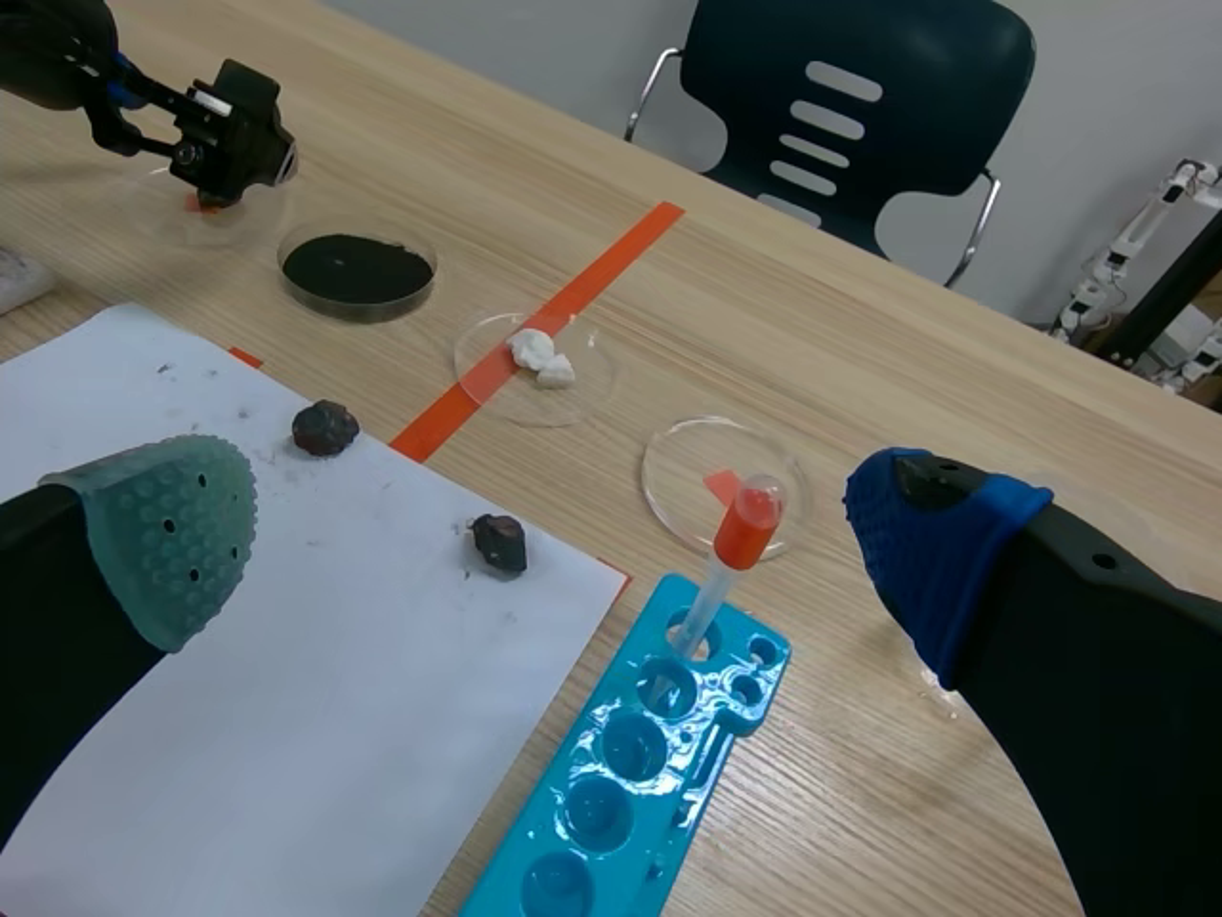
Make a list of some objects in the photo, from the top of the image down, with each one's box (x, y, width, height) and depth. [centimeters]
dark plastic chair: [624, 0, 411, 287], 102.1 cm
clear petri dish: [113, 168, 175, 80], 44.4 cm
petri dish with black powder: [279, 216, 158, 107], 43.9 cm
white chunk: [0, 248, 55, 67], 36.6 cm
white paper sheet: [0, 306, 624, 611], 26.8 cm
clear petri dish: [454, 313, 165, 115], 40.9 cm
white chunk: [508, 329, 46, 44], 41.0 cm
white chunk: [537, 353, 38, 37], 40.7 cm
black rock: [292, 399, 67, 58], 34.0 cm
clear petri dish: [642, 416, 169, 144], 39.3 cm
black rock: [472, 514, 55, 59], 31.9 cm
blue test tube rack: [460, 575, 330, 342], 24.6 cm

